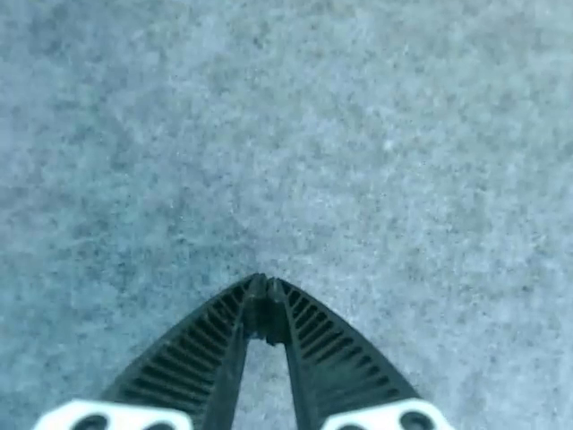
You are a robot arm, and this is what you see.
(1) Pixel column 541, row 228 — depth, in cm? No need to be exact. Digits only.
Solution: 14
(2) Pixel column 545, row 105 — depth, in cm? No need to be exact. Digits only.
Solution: 15
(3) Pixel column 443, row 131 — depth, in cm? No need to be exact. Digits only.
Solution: 15
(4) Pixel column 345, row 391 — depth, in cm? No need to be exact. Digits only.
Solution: 8
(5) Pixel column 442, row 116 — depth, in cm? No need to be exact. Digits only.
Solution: 15
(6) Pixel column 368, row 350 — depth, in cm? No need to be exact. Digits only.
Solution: 9
